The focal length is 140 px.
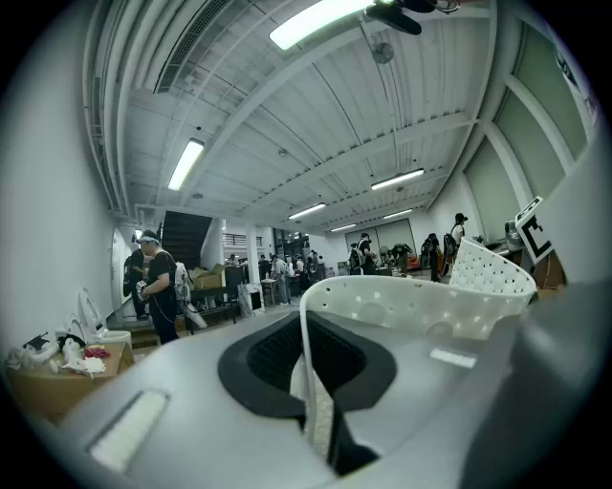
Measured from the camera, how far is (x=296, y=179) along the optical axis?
287.5 cm

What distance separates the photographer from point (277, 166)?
97.81 inches

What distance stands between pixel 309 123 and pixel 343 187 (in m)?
2.144

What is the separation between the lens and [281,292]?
4369mm

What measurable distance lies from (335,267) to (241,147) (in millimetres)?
5684

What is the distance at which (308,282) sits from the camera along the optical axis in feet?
16.332

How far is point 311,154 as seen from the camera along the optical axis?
2269 mm

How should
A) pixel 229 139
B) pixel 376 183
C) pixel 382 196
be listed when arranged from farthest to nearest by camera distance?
pixel 382 196
pixel 376 183
pixel 229 139

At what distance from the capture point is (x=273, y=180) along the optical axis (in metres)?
2.911

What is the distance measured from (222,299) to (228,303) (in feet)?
0.595

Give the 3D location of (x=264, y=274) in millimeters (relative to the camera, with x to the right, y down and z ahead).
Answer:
(-1259, 1145, 4720)

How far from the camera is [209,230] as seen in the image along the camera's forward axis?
4088 millimetres

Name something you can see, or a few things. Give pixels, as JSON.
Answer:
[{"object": "mat", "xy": [411, 306]}, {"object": "person", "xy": [152, 287]}]

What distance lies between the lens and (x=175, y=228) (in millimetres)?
3263

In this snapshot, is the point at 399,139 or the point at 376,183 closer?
the point at 399,139

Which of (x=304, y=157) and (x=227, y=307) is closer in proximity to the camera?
(x=304, y=157)

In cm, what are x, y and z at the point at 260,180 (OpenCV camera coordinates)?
(-85.8, -125.9, 283.0)

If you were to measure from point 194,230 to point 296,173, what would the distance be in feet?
11.355
